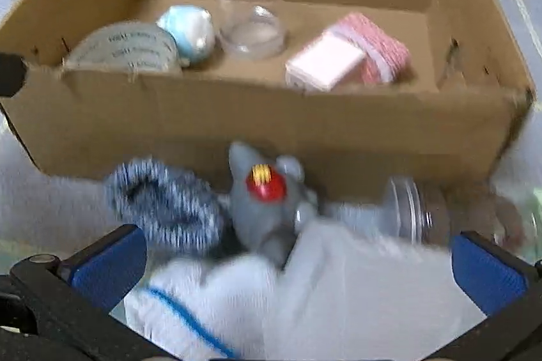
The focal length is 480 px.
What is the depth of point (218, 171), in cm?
25.3
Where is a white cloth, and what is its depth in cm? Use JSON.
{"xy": [317, 297], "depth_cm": 17.2}
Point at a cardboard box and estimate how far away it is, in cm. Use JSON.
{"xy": [253, 119], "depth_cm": 21.9}
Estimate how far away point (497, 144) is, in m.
0.229
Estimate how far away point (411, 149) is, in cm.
23.0
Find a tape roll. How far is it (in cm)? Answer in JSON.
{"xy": [123, 46], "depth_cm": 33.1}
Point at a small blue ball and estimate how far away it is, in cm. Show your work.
Position in the image: (188, 27)
Opposite edges: (174, 5), (207, 57)
Size in pixels = √((207 - 174)² + (57 - 5)²) = 62 px
Physical size ≈ 4.7 cm
Depth = focal length × physical size / size in pixels = 480 × 4.7 / 62 = 36.4 cm
